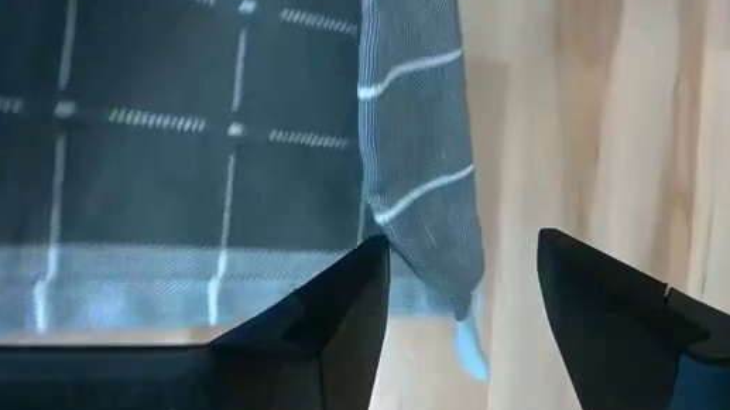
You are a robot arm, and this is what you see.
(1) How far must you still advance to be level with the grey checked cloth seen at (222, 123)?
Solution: 1.0 cm.
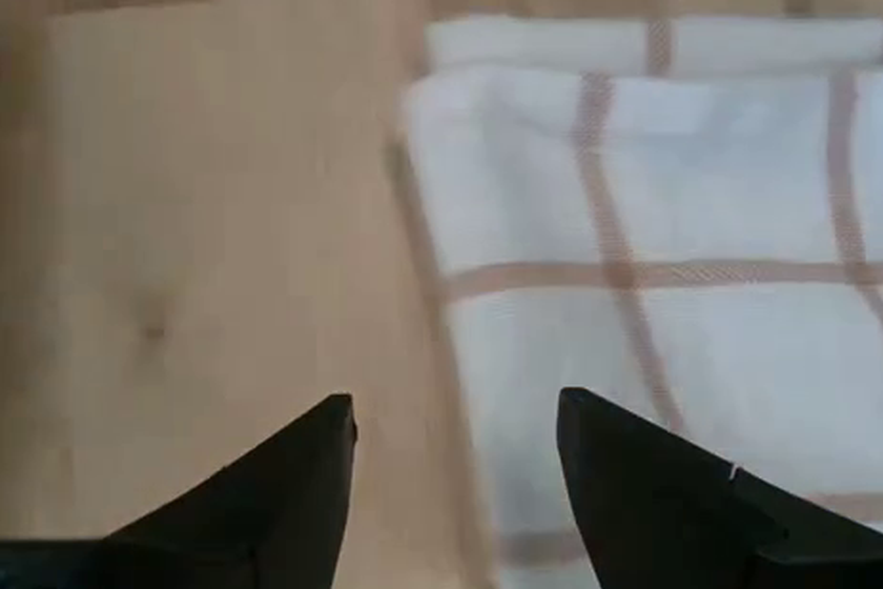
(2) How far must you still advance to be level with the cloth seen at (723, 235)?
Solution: 6.3 cm.
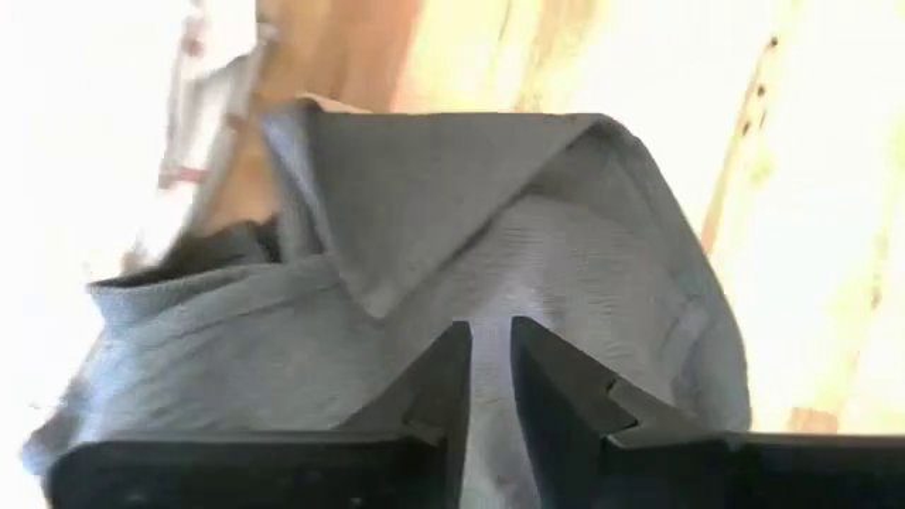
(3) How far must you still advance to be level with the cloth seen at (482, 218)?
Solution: 9.0 cm.
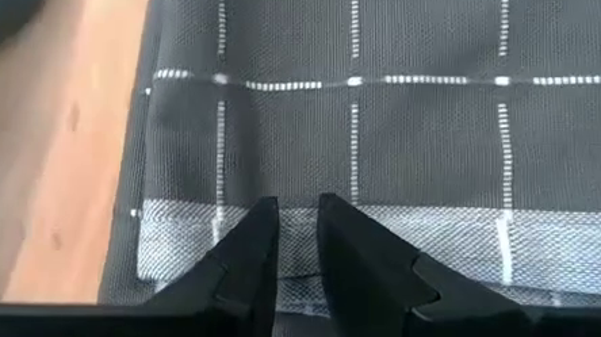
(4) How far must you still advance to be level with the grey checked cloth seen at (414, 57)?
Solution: 1.1 cm.
